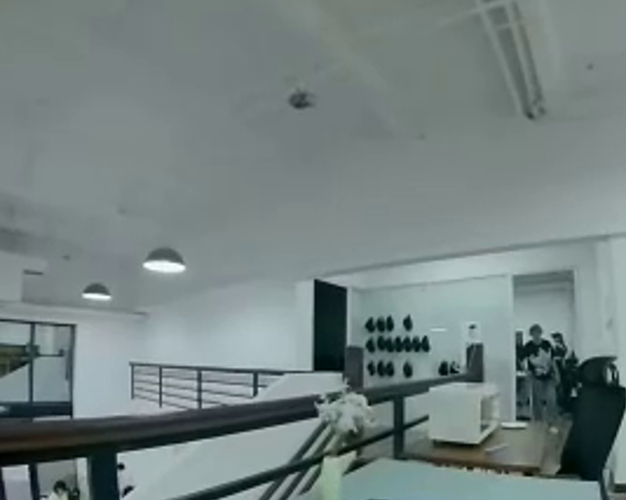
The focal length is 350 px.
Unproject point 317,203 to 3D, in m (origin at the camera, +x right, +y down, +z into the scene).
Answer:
(0.052, -0.564, 4.283)

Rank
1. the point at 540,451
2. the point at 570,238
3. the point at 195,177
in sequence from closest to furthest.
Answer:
1. the point at 540,451
2. the point at 570,238
3. the point at 195,177

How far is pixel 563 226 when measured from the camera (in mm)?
2541

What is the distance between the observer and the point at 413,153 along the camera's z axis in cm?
364.5

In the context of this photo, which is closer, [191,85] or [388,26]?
[388,26]

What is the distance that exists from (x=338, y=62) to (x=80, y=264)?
6159mm

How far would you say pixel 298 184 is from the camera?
4.54 m

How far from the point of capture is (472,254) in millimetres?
3062

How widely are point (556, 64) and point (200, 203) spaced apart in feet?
15.30

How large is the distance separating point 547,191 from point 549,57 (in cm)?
109.5

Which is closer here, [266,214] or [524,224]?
[524,224]

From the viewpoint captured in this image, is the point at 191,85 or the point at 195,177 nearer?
the point at 191,85

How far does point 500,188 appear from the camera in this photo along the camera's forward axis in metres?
2.98

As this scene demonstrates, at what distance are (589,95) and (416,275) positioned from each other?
335.3 cm

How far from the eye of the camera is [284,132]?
3.92 metres

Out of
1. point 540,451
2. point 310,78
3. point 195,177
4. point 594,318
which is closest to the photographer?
point 540,451

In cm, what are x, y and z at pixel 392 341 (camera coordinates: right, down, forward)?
(125.2, 142.9, 532.6)

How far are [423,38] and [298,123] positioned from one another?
155.8 cm

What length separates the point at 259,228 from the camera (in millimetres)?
4827

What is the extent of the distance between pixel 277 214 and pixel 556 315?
4100mm

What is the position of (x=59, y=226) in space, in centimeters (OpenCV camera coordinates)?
(-442.5, -55.2, 570.6)

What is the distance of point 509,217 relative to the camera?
285.5cm

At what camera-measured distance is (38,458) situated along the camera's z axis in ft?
1.77
